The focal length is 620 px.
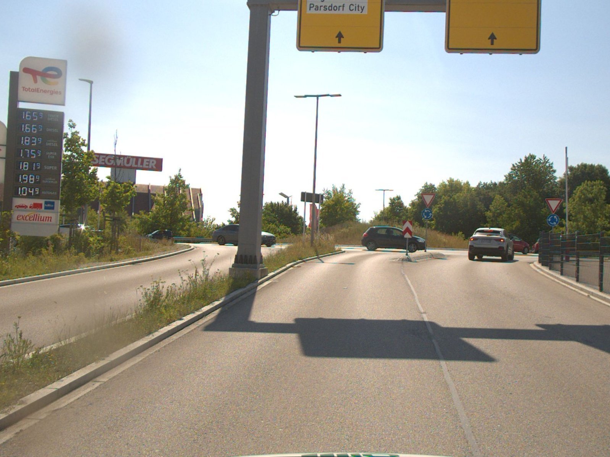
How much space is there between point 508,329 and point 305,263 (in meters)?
14.7

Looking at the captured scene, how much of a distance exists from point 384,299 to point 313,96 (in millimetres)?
21886

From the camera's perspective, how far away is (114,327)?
8.04m

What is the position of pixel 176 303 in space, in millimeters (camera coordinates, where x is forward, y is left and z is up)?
(10908, 2266, -1261)

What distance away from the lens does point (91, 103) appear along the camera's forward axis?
27.7 meters

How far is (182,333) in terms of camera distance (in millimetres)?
8835

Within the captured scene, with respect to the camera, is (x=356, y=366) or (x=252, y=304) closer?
(x=356, y=366)

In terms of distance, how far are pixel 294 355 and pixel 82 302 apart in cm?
568

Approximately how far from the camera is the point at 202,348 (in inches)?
303

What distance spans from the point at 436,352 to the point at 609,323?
4148mm

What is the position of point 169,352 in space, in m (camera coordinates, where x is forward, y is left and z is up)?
(7.44, 1.62, -1.42)

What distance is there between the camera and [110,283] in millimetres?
14603

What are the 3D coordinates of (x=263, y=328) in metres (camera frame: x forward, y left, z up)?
(9.18, 0.62, -1.41)

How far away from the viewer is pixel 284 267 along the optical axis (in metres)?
20.4

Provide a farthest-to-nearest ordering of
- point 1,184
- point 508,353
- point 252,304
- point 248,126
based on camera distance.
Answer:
point 1,184 > point 248,126 > point 252,304 > point 508,353

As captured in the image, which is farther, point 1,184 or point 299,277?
point 1,184

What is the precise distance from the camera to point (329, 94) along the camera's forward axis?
32821 millimetres

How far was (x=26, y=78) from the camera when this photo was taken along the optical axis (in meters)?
19.3

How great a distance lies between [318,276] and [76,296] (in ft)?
24.6

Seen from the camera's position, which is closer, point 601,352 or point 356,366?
point 356,366

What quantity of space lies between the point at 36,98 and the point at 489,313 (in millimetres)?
15310

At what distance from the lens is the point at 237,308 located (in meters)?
11.2

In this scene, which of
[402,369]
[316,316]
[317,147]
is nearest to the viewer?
[402,369]
